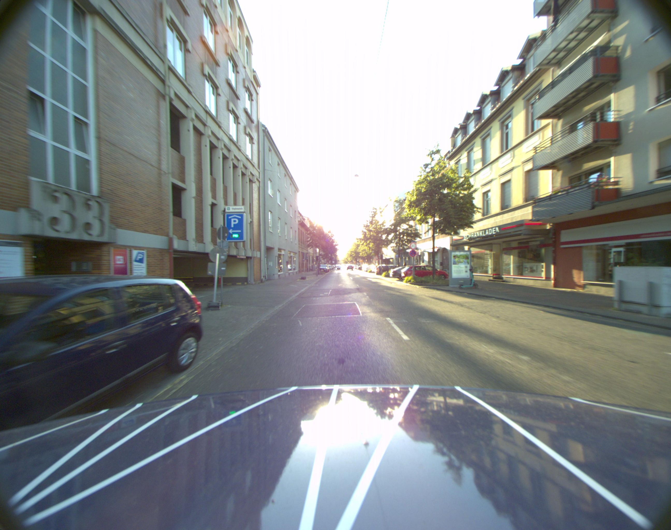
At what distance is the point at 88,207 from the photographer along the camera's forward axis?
6.01 metres

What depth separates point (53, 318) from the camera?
2160 millimetres

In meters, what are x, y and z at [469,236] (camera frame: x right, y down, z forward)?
(11.24, -2.64, 19.95)

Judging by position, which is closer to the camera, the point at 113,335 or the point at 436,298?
the point at 113,335

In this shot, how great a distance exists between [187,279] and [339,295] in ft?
39.8

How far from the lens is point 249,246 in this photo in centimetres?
1705

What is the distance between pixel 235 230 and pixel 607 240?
17994mm

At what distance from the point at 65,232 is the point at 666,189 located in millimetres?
18952

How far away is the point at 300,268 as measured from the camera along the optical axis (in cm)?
3973

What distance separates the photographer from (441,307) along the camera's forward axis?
9.07 m

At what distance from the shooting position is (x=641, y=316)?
6.84 metres

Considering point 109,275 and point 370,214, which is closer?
point 109,275

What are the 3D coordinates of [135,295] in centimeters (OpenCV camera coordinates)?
(-260, 35, 304)

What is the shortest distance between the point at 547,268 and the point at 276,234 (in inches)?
849

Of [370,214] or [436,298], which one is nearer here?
[436,298]

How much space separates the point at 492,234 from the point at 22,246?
2148 centimetres

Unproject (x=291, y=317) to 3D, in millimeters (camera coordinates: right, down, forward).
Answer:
(-1565, 1710, 8077)

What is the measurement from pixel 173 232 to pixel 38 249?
3.79 m

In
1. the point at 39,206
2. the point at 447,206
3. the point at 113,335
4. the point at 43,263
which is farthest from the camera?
the point at 447,206

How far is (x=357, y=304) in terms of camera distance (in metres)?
9.84

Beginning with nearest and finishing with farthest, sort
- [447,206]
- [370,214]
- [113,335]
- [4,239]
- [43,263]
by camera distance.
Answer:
[113,335]
[4,239]
[43,263]
[447,206]
[370,214]

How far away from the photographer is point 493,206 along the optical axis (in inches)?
745

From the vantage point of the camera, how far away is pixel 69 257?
251 inches
